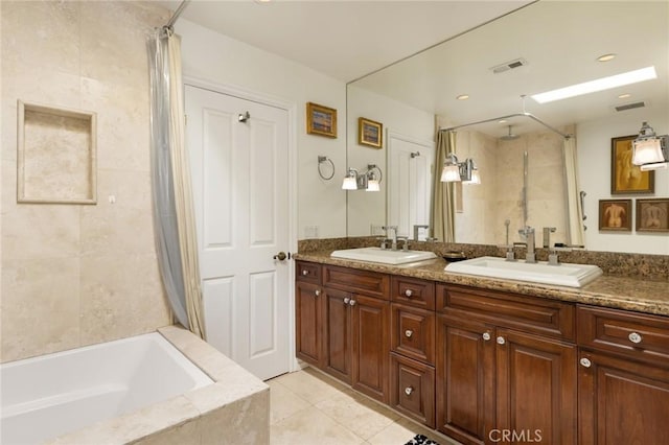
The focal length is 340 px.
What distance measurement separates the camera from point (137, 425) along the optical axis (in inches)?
43.3

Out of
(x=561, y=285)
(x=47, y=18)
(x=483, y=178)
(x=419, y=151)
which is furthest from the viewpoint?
(x=419, y=151)

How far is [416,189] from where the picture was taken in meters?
2.68

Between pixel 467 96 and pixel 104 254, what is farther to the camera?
pixel 467 96

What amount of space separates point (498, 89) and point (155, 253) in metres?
2.38

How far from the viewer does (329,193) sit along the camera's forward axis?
2.92 meters

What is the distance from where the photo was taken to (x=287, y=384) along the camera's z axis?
2459mm

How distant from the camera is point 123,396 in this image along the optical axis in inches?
69.8

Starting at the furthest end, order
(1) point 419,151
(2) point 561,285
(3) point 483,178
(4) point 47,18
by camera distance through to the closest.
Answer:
(1) point 419,151 > (3) point 483,178 > (4) point 47,18 > (2) point 561,285

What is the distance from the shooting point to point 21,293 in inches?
63.8

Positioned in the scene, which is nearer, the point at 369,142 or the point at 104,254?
the point at 104,254

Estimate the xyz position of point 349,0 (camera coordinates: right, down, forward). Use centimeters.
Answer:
(9, -126, 191)

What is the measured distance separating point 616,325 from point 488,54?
1.73 meters

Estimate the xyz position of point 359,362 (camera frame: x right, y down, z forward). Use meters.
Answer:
(0.16, 0.91, 2.17)

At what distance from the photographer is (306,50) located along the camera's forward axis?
249cm

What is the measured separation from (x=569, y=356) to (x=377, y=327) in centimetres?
98

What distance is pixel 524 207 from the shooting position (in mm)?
2029

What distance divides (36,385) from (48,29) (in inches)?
68.5

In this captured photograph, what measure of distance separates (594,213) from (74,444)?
7.86ft

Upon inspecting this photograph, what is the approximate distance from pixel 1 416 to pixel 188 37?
2.21 m

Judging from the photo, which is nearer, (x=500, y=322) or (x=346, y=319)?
(x=500, y=322)

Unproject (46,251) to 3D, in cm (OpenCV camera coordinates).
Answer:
(-144, 14, 168)

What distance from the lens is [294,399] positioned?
2.25m
